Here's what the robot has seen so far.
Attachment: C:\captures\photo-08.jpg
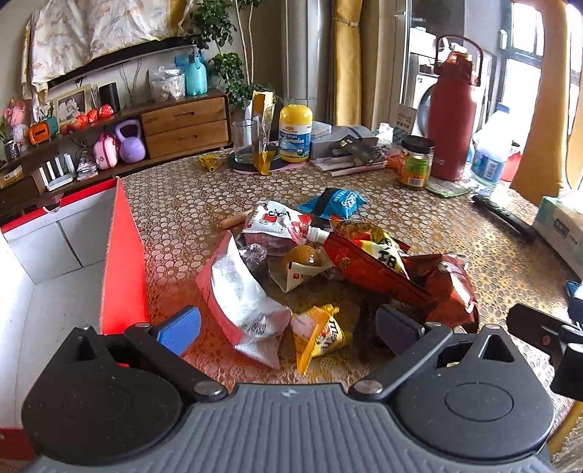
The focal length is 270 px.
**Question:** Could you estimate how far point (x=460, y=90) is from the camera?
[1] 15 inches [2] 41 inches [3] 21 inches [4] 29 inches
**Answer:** 1

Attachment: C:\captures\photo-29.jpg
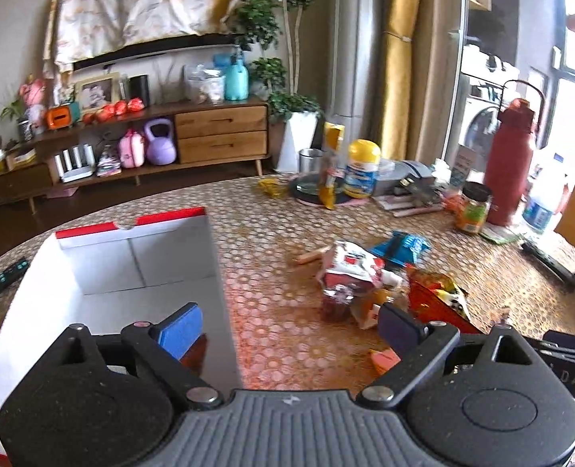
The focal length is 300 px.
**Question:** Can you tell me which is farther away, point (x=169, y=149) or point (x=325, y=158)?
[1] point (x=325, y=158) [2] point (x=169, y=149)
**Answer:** 2

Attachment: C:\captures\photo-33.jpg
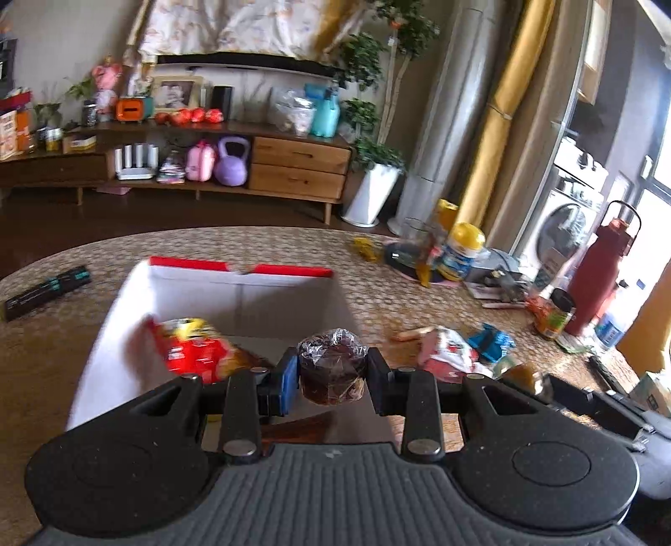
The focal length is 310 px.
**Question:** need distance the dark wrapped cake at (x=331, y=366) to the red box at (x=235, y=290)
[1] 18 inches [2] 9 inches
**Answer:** 2

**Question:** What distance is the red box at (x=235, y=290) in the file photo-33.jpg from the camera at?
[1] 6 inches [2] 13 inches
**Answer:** 2

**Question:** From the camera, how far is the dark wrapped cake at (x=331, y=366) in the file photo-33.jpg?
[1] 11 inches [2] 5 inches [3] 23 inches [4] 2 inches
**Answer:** 2

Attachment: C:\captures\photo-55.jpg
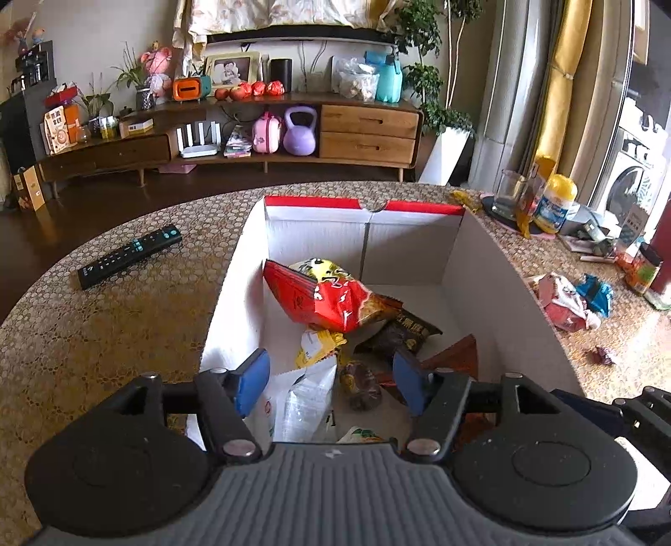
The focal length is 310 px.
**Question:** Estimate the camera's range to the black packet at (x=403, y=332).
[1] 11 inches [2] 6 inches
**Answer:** 1

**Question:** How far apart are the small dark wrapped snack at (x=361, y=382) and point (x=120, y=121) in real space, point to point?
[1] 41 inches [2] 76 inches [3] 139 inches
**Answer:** 2

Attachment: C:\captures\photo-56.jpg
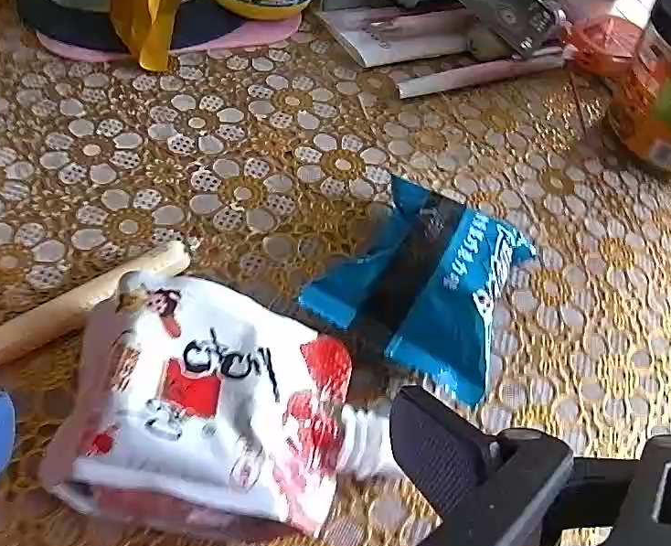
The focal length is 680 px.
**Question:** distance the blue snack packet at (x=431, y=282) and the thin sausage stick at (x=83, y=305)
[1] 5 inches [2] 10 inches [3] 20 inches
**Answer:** 1

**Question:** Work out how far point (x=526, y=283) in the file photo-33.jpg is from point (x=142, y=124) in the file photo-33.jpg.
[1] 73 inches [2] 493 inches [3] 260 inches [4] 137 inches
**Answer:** 1

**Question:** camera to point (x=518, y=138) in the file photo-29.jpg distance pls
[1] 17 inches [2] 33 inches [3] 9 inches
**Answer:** 1

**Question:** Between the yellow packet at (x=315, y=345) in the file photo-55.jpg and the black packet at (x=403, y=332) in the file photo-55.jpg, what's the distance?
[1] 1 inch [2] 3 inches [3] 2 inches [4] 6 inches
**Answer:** 2

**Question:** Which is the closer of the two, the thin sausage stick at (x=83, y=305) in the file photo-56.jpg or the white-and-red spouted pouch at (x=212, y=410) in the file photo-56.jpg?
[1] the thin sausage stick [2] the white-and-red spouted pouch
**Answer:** 2

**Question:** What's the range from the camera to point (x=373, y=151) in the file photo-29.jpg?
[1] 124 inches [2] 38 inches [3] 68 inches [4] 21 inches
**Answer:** 4

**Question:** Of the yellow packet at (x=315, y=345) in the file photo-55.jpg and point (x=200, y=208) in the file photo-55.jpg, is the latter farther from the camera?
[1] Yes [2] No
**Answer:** 1

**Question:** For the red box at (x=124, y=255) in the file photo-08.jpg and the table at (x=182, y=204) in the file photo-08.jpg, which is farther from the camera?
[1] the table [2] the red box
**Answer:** 1

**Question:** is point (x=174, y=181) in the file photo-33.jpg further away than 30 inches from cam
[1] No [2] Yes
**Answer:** 2

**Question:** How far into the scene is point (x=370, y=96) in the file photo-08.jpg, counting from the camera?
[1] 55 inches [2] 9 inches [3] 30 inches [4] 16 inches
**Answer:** 1

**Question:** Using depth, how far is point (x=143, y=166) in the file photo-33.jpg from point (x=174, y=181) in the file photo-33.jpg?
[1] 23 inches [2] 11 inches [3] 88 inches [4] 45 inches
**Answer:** 2

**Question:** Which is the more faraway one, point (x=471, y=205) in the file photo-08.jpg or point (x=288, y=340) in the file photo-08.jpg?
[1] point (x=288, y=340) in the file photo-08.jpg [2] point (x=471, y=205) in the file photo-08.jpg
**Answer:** 2

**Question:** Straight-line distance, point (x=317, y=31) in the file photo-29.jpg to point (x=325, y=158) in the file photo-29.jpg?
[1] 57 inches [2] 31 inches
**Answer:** 1

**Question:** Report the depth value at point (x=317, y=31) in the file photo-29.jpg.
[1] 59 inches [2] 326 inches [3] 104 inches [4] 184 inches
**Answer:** 1

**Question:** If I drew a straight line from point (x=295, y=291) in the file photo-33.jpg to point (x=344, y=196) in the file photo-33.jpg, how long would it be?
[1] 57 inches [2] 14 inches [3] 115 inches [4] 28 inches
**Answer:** 1

